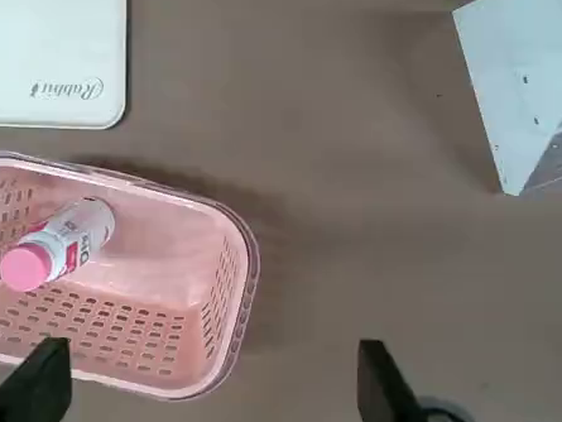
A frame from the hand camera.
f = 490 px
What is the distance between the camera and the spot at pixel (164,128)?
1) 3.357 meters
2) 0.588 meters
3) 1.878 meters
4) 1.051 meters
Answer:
2) 0.588 meters
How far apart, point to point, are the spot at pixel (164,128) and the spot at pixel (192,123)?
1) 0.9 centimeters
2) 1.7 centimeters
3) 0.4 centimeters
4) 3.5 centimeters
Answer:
4) 3.5 centimeters
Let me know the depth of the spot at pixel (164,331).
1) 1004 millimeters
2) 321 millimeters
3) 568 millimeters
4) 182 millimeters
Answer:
3) 568 millimeters
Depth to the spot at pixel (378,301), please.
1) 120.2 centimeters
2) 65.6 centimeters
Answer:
2) 65.6 centimeters
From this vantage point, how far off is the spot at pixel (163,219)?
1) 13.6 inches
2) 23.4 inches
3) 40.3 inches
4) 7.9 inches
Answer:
2) 23.4 inches
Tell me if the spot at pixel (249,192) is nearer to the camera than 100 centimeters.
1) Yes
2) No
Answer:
1) Yes
